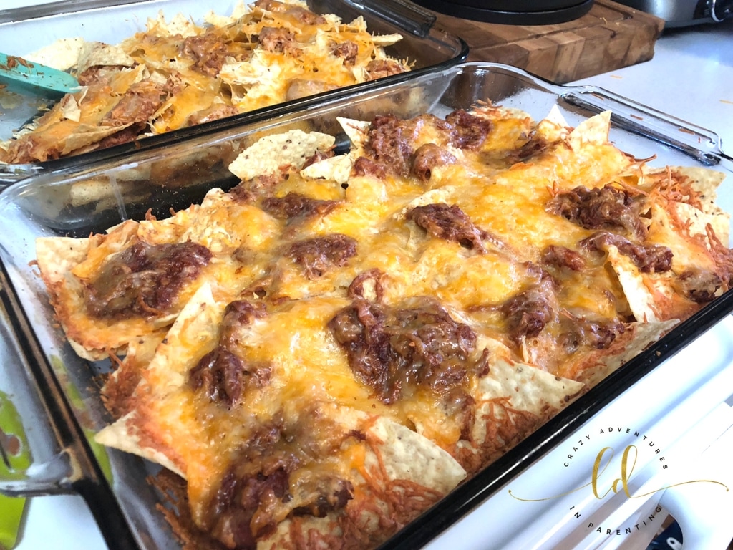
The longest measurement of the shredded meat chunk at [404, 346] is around 0.058 meters.
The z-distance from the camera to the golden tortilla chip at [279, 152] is 0.411 meters.
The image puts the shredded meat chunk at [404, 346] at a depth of 0.313 meters.
